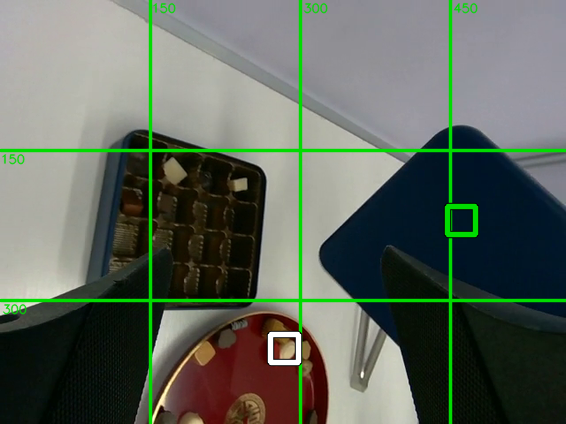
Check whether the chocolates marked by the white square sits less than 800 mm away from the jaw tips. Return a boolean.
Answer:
true
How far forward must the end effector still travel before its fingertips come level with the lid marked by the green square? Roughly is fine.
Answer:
76 mm
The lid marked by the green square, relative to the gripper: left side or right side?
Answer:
right
